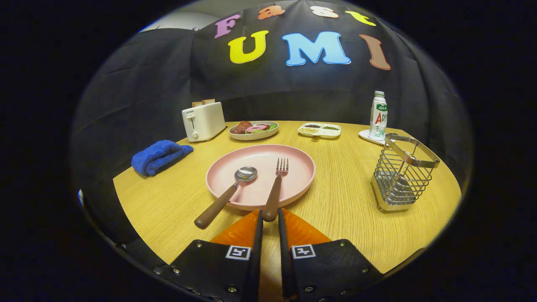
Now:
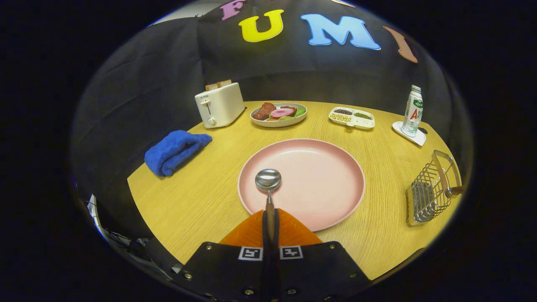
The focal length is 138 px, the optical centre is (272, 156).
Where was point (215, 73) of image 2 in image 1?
[201, 92]
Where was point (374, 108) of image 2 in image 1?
[343, 122]
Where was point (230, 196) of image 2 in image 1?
[202, 189]
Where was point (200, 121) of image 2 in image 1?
[185, 136]
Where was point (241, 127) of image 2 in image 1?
[220, 141]
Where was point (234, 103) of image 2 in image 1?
[215, 120]
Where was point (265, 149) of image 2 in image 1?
[235, 153]
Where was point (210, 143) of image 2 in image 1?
[191, 152]
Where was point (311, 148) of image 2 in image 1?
[276, 153]
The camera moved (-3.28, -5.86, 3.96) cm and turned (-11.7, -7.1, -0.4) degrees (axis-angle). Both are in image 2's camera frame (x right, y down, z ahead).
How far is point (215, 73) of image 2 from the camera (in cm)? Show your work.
In image 1: (201, 92)
Lens distortion: too large to triangulate
Depth by eye ≈ 74.4 cm
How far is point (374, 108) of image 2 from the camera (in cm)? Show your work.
In image 1: (343, 122)
Lens distortion: too large to triangulate
Depth by eye ≈ 48.7 cm
